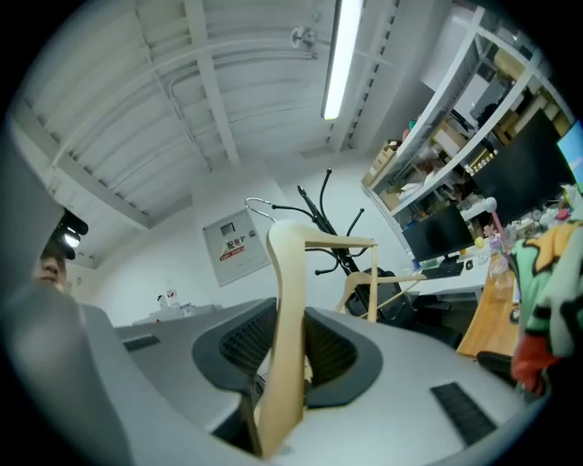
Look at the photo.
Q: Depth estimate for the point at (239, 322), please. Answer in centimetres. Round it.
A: Around 7 centimetres.
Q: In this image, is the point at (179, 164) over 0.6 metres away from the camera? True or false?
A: true
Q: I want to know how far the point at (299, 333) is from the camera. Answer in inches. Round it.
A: About 4 inches from the camera.
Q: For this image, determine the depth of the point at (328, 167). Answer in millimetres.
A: Estimated at 1818 millimetres.
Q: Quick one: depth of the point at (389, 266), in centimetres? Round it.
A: 133 centimetres, roughly.
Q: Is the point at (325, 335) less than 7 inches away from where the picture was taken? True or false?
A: true
